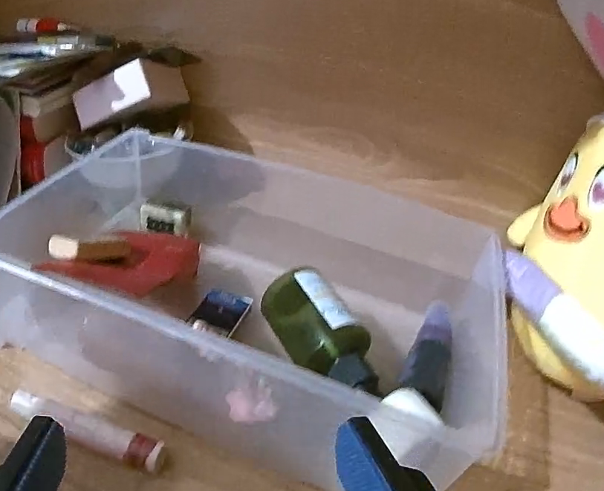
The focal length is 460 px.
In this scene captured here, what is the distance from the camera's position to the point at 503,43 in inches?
11.69

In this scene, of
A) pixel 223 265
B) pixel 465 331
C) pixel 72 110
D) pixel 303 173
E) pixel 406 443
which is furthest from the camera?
pixel 72 110

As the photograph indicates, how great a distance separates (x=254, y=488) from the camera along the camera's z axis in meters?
0.186

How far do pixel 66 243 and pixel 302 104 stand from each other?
0.768 ft

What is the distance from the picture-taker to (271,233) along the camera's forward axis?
0.315 metres

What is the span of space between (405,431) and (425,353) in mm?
97

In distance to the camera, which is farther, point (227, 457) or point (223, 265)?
point (223, 265)

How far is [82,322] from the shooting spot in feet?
0.589

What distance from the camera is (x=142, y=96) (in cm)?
32.3

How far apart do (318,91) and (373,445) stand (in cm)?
31.5

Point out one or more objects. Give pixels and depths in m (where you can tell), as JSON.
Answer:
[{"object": "clear plastic bin", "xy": [132, 329]}, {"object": "red packet", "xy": [147, 266], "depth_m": 0.231}, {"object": "dark green bottle", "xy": [314, 314], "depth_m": 0.223}, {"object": "purple bottle", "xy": [429, 348], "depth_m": 0.242}]

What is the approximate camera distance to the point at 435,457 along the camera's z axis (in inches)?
5.86

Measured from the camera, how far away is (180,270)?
244 mm

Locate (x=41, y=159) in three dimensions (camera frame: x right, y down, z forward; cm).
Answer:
(-21.2, -7.9, 33.6)

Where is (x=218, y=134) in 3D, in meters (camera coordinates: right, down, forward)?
(-0.072, -0.101, 0.404)

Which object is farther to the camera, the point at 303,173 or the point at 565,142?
the point at 565,142

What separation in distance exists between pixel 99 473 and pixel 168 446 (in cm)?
3.6

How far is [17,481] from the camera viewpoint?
67 mm
